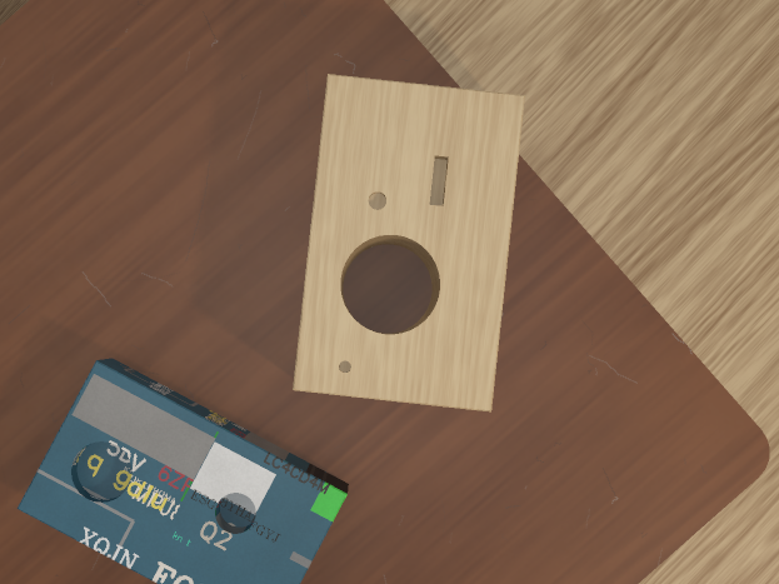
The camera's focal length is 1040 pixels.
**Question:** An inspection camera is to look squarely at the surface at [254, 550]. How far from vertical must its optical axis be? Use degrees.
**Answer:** roughly 0 degrees

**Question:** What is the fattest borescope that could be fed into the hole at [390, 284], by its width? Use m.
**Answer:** roughly 0.03 metres

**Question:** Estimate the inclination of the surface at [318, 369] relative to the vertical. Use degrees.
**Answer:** roughly 90 degrees

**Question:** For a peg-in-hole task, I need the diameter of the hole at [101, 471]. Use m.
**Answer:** roughly 0.02 metres

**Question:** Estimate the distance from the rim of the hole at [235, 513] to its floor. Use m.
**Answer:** roughly 0.01 metres

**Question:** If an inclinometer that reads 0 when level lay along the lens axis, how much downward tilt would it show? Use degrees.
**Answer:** roughly 88 degrees

